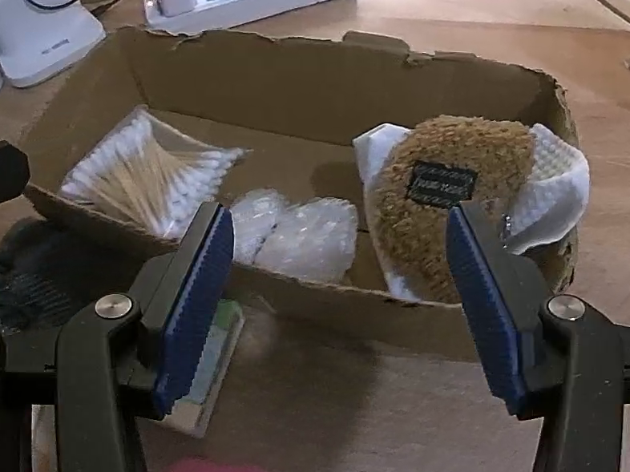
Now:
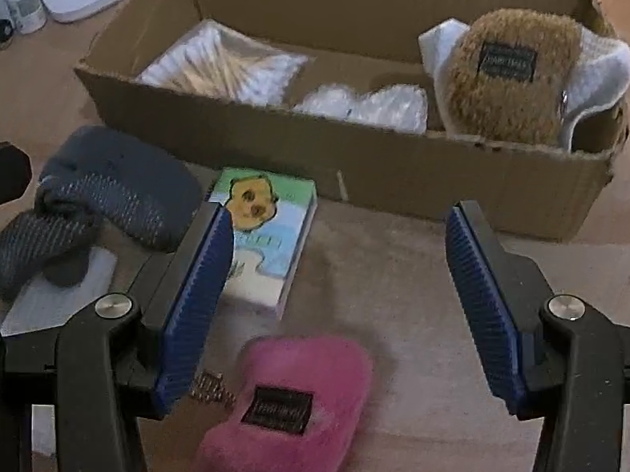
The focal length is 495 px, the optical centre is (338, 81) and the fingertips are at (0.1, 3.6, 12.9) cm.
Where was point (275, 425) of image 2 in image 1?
out of view
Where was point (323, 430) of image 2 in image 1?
out of view
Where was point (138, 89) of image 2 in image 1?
[58, 203]
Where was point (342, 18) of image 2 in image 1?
[282, 103]
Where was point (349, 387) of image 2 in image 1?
out of view
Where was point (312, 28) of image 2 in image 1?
[252, 111]
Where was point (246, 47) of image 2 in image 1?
[177, 141]
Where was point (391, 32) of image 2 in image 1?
[333, 119]
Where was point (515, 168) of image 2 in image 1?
[434, 321]
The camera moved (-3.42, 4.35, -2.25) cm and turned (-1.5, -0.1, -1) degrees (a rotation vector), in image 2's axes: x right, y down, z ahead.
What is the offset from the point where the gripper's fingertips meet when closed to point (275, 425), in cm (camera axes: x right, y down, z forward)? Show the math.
Same point in image 1: out of view, so can't triangulate
Depth ≈ 13.0 cm
Right of the camera ≈ -2.0 cm
Down from the camera ≈ 11.0 cm
From the fingertips = (right, down, depth) − fingertips = (-2.0, 11.0, 13.0) − (0.1, 3.6, 12.9) = (-2.1, 7.4, 0.1) cm
Between the fingers? no
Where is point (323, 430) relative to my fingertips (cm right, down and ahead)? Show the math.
Same point in image 1: out of view, so can't triangulate
Depth ≈ 12.7 cm
Right of the camera ≈ -0.5 cm
Down from the camera ≈ 11.0 cm
From the fingertips = (right, down, depth) − fingertips = (-0.5, 11.0, 12.7) − (0.1, 3.6, 12.9) = (-0.6, 7.4, -0.2) cm
Between the fingers? no
